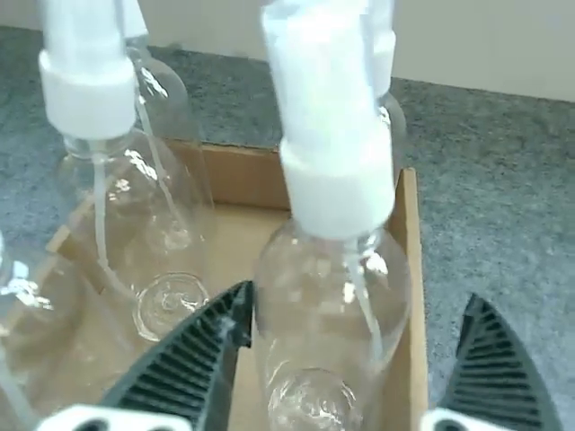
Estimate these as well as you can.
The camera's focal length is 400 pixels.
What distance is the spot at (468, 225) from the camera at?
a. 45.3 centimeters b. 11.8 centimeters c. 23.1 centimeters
c. 23.1 centimeters
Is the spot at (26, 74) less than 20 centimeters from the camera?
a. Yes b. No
b. No
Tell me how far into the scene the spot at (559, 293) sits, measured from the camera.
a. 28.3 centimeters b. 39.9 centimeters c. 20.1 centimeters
c. 20.1 centimeters
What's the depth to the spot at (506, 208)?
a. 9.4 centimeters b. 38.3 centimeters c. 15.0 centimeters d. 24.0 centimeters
d. 24.0 centimeters
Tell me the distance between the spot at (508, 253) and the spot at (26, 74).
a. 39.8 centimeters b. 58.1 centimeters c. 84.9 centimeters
a. 39.8 centimeters
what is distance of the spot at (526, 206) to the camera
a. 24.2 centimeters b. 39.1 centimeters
a. 24.2 centimeters
